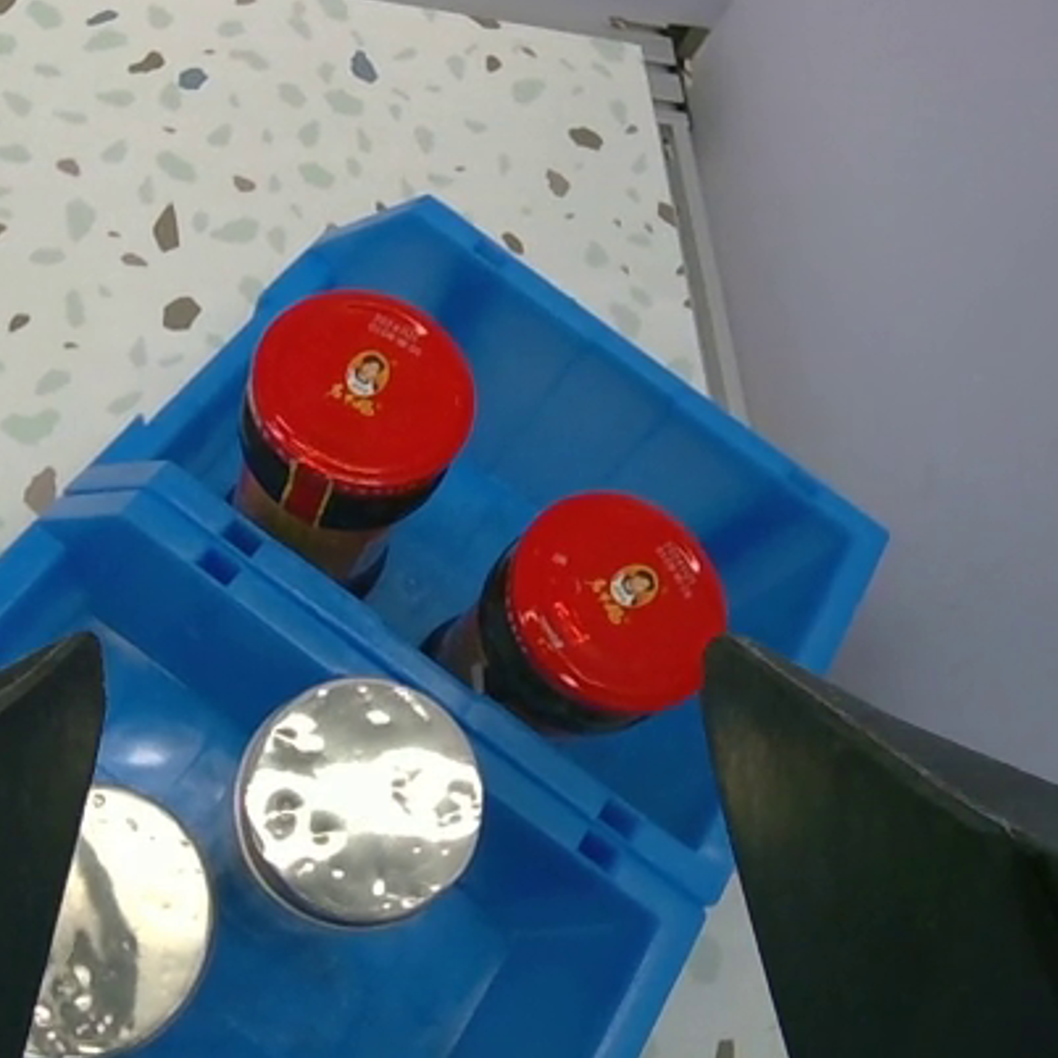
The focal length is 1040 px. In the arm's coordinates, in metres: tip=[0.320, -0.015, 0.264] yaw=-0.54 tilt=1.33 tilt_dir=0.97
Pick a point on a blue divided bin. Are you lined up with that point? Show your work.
Blue divided bin: at (485, 1022)
Where the gripper would land if it went straight down: (303, 797)
Offset right in the image ≈ 0.084 m
Offset up in the image ≈ -0.047 m
Image right, in the arm's axes = (cos(yaw), sin(yaw)) = (cos(-0.54), sin(-0.54)) = (0.858, -0.514)
Image up, in the arm's axes = (-sin(yaw), cos(yaw)) = (0.514, 0.858)
Move = offset right · image right + offset up · image up = 0.084 · (0.858, -0.514) + (-0.047) · (0.514, 0.858) = (0.048, -0.084) m
Target = tip + move = (0.320, -0.015) + (0.048, -0.084) = (0.368, -0.099) m
Distance to move = √(0.048² + (-0.084)²) = 0.097 m
Lined up (within 0.02 m)? 0.097 ≥ 0.02, so no
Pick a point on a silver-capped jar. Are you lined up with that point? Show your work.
Silver-capped jar: at (356, 777)
Where the gripper would land if it went straight down: (303, 797)
Offset right in the image ≈ 0.012 m
Offset up in the image ≈ 0.005 m
Image right, in the arm's axes = (cos(yaw), sin(yaw)) = (cos(-0.54), sin(-0.54)) = (0.858, -0.514)
Image up, in the arm's axes = (-sin(yaw), cos(yaw)) = (0.514, 0.858)
Move = offset right · image right + offset up · image up = 0.012 · (0.858, -0.514) + 0.005 · (0.514, 0.858) = (0.013, -0.002) m
Target = tip + move = (0.320, -0.015) + (0.013, -0.002) = (0.333, -0.017) m
Distance to move = √(0.013² + (-0.002)²) = 0.013 m
Lined up (within 0.02 m)? 0.013 < 0.02, so yes
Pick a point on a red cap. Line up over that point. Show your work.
Red cap: at (614, 593)
Where the gripper would land if it went straight down: (303, 797)
Offset right in the image ≈ 0.086 m
Offset up in the image ≈ 0.063 m
Image right, in the arm's axes = (cos(yaw), sin(yaw)) = (cos(-0.54), sin(-0.54)) = (0.858, -0.514)
Image up, in the arm's axes = (-sin(yaw), cos(yaw)) = (0.514, 0.858)
Move = offset right · image right + offset up · image up = 0.086 · (0.858, -0.514) + 0.063 · (0.514, 0.858) = (0.106, 0.010) m
Target = tip + move = (0.320, -0.015) + (0.106, 0.010) = (0.426, -0.005) m
Distance to move = √(0.106² + 0.010²) = 0.106 m
Already lined up (within 0.02 m)? 0.106 ≥ 0.02, so no
